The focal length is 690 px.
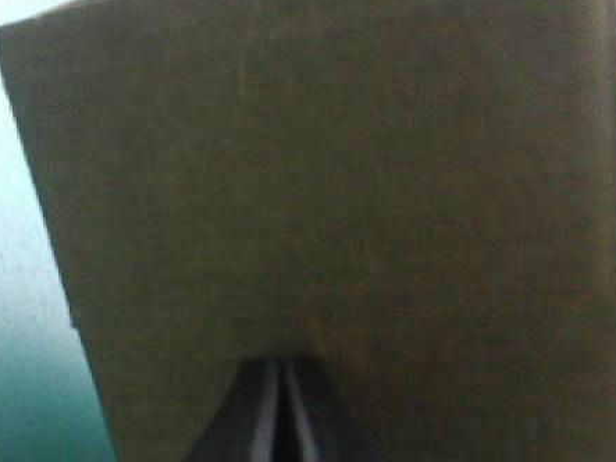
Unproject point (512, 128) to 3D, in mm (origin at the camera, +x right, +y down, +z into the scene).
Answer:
(28, -14, 96)

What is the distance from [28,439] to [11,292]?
7.6cm

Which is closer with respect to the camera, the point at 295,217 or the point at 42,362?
the point at 295,217

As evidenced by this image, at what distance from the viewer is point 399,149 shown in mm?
102

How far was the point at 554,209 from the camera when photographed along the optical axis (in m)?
0.097

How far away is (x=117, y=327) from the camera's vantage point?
0.439 feet

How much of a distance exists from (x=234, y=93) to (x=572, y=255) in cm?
5.6

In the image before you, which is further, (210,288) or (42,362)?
(42,362)

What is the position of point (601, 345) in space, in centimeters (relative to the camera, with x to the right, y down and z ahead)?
(4.1, 1.6, 10.0)

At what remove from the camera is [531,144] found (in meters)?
0.095

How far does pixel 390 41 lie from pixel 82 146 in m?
0.059

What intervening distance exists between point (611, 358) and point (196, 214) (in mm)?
68

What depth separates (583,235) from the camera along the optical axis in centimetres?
9.7

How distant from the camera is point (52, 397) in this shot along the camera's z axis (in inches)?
13.32

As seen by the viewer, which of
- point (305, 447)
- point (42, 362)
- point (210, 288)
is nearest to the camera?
point (305, 447)

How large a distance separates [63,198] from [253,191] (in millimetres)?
40

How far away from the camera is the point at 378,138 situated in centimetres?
10.3

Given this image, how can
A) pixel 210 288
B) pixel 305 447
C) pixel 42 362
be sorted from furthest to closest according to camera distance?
pixel 42 362 > pixel 210 288 > pixel 305 447

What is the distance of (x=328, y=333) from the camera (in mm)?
116

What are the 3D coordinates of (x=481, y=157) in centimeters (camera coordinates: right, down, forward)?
(2.4, -1.0, 9.8)

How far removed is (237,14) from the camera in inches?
4.11
